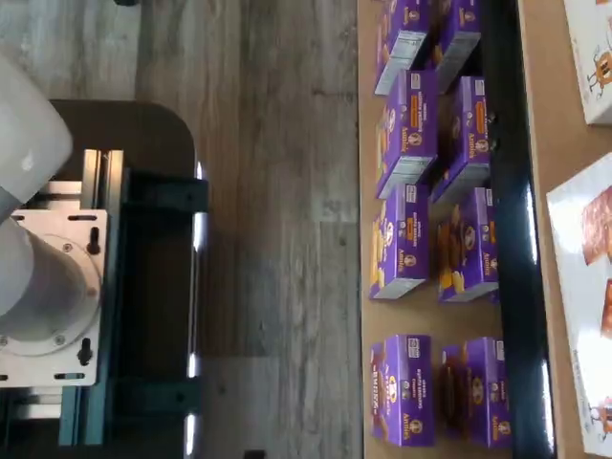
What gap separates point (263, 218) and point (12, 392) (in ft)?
1.793

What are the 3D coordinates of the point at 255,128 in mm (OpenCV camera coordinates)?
(-115, -218, 1131)

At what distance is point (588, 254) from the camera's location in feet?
0.957

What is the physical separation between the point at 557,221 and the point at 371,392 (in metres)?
0.652

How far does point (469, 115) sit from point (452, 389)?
41.6 cm

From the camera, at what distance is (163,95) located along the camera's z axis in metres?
1.137

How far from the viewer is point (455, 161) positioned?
892mm

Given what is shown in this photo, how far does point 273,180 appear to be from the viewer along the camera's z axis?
110.2 centimetres

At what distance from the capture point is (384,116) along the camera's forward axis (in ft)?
3.168

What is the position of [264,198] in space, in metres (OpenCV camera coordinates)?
(-0.094, -0.079, 1.091)

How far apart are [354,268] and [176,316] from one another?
44.6 cm

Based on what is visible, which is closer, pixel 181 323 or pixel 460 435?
pixel 181 323

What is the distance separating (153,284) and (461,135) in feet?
1.631

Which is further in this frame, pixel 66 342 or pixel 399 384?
pixel 399 384

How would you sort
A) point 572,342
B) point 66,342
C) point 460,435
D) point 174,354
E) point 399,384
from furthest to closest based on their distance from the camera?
point 460,435
point 399,384
point 174,354
point 66,342
point 572,342

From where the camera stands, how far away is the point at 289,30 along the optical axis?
1.200 metres

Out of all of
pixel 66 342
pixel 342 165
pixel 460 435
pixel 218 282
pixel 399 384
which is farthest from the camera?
pixel 342 165

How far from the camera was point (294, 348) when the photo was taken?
1.019m

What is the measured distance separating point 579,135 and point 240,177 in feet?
2.658

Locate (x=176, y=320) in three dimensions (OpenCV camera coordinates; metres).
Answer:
(-0.164, 0.097, 0.689)

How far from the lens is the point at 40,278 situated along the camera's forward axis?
1.636 feet

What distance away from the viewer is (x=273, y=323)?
3.372ft

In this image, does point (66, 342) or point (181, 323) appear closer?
point (66, 342)
